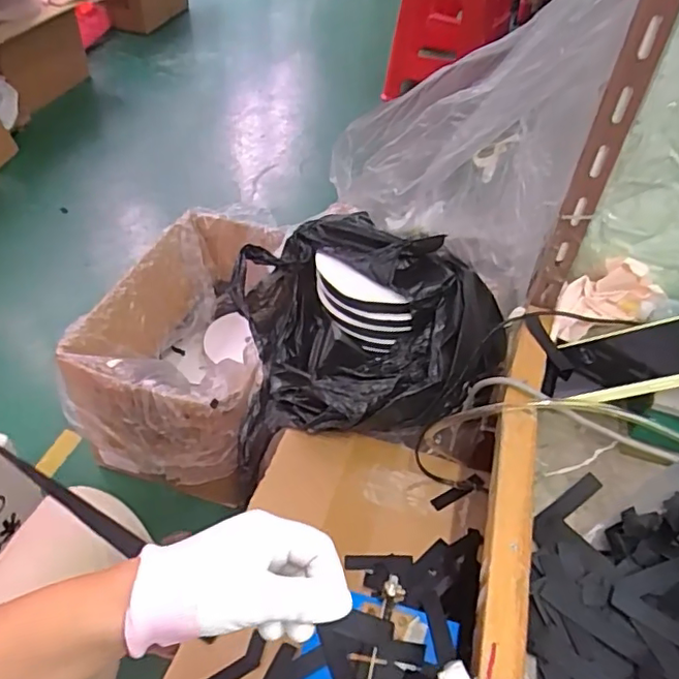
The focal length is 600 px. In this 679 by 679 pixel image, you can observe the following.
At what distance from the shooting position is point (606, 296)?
64.1cm

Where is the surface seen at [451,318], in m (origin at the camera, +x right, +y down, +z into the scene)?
(0.141, -0.026, 0.764)

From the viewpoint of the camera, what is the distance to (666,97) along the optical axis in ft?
1.704

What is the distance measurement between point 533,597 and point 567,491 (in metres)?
0.103

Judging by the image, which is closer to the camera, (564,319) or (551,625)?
(551,625)

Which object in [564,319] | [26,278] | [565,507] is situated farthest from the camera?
[26,278]

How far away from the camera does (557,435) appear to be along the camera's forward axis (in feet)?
1.762

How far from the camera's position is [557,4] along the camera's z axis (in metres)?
0.511

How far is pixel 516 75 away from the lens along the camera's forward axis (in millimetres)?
546

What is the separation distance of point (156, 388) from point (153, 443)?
14.1cm

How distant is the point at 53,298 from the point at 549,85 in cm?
144.6

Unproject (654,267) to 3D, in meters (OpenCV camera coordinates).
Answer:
(0.328, -0.075, 0.627)

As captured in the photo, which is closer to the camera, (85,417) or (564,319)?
(564,319)

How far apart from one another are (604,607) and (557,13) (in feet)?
1.536

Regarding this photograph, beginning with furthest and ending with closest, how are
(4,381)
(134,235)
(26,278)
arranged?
(134,235)
(26,278)
(4,381)

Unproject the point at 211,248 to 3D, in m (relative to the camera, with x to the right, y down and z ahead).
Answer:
(-0.283, -0.201, 1.336)

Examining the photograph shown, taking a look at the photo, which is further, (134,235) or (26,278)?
(134,235)

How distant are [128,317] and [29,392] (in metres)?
0.477

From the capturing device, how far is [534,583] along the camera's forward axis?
0.431 m

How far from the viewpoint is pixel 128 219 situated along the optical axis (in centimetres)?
194.3

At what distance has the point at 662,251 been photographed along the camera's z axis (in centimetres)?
61.3

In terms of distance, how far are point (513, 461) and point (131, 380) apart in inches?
28.26

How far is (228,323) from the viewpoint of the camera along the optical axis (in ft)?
4.530
